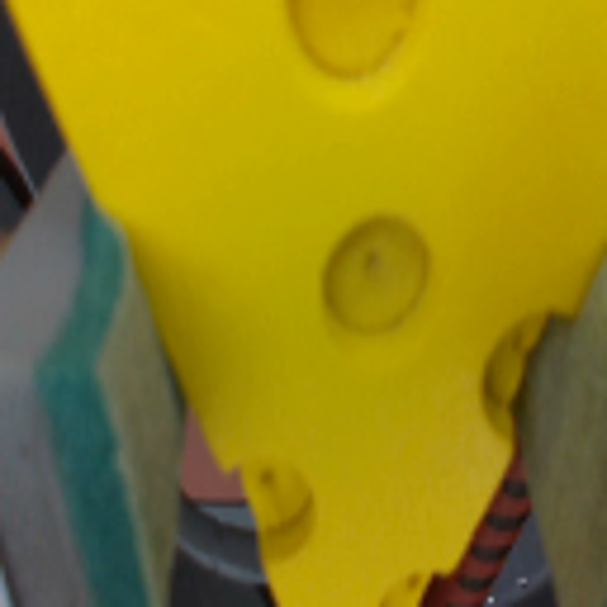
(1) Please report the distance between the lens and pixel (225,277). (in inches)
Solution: about 2.8 inches
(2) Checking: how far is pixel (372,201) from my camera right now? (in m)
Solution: about 0.067 metres
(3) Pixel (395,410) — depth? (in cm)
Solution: about 8.2 centimetres
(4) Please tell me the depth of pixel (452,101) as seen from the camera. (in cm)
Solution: about 6.3 centimetres
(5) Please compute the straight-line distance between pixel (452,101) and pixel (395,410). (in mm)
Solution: about 33 millimetres
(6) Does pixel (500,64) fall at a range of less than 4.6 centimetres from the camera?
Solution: no
